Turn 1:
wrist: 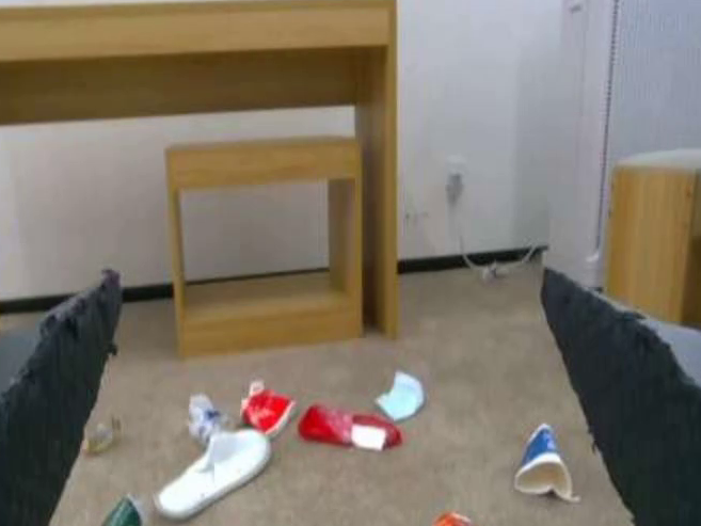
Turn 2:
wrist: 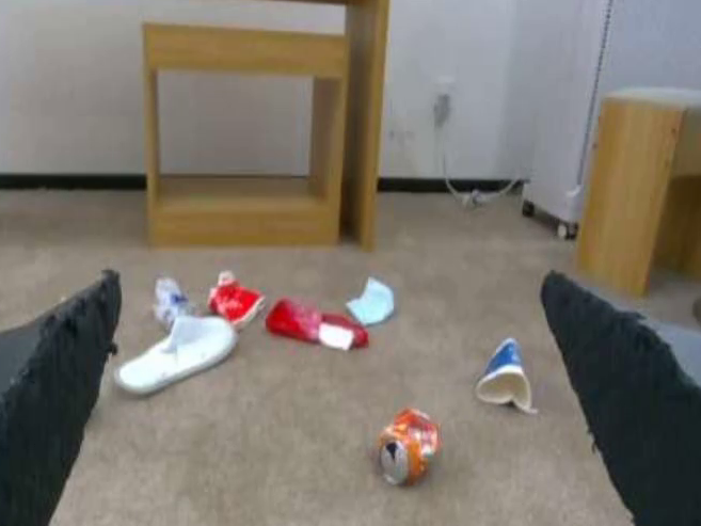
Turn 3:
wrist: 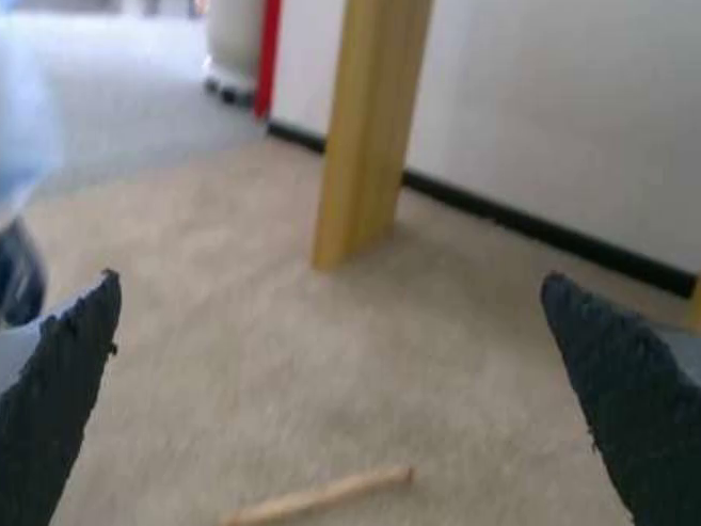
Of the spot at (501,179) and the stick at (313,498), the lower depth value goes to the stick at (313,498).
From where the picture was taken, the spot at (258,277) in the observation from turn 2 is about four feet away.
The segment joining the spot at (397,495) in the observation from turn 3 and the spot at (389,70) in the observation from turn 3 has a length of two feet.
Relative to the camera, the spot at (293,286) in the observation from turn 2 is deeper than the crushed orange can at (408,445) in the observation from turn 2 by two feet.
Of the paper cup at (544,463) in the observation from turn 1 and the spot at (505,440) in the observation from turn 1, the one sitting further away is the spot at (505,440) in the observation from turn 1.
